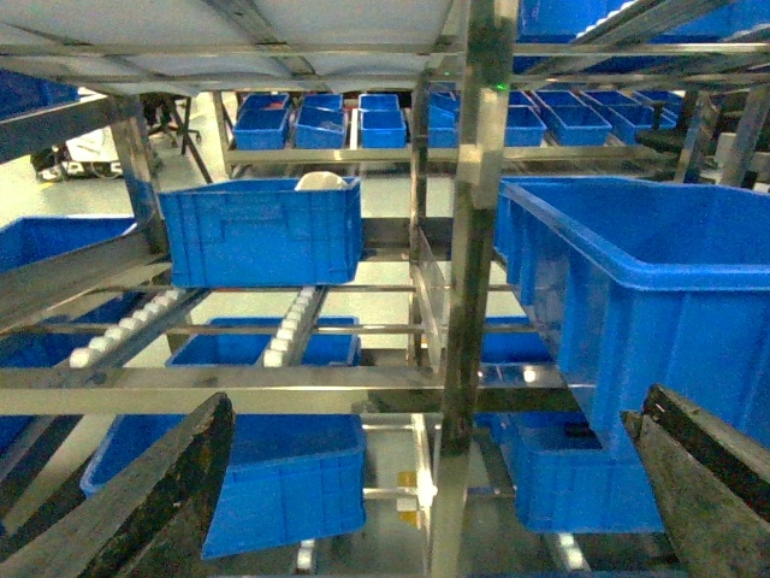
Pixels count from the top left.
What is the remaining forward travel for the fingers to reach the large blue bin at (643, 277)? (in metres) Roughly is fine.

About 0.22 metres along the axis.

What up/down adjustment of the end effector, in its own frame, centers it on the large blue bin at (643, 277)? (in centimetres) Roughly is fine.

The gripper should go 9 centimetres down.

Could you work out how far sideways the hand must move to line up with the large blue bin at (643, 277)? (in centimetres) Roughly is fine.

Something like 16 centimetres right.

